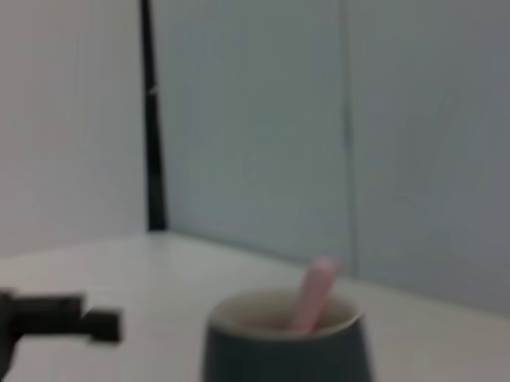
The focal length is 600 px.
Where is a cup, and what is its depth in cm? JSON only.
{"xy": [251, 344], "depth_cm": 28.4}
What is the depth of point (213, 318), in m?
0.32
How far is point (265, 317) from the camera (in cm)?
34.3
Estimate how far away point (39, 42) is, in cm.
85.0
